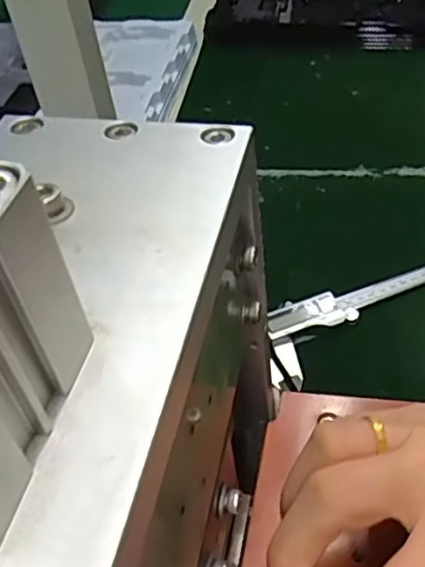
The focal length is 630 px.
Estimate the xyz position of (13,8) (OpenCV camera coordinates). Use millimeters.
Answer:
(-122, -172, 439)

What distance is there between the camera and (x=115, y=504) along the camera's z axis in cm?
10.8

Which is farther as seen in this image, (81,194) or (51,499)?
(81,194)

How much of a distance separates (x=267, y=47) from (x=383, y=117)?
0.667 ft

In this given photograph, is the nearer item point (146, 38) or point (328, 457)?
point (328, 457)

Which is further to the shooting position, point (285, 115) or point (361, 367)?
point (285, 115)

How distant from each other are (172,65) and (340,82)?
7.39 inches

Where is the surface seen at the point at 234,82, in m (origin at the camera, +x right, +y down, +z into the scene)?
(0.030, -0.223, 0.734)

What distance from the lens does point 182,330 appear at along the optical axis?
0.14m

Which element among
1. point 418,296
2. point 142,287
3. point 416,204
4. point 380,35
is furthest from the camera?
point 380,35

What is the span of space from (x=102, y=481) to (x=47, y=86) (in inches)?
15.99

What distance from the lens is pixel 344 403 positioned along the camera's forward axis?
275 millimetres

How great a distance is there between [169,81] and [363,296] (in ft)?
1.20

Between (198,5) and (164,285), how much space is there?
2.669ft

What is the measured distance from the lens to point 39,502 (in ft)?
0.36

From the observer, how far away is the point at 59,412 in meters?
0.12

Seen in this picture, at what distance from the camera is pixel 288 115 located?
70.4cm

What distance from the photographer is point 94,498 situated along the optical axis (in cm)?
10.9

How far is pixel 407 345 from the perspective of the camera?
1.454ft

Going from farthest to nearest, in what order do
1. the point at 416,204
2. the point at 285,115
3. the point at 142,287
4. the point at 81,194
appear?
the point at 285,115, the point at 416,204, the point at 81,194, the point at 142,287

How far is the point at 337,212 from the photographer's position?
577mm

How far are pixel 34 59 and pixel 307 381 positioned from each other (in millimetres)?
284

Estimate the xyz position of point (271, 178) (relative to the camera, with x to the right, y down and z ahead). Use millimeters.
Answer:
(59, -98, 608)
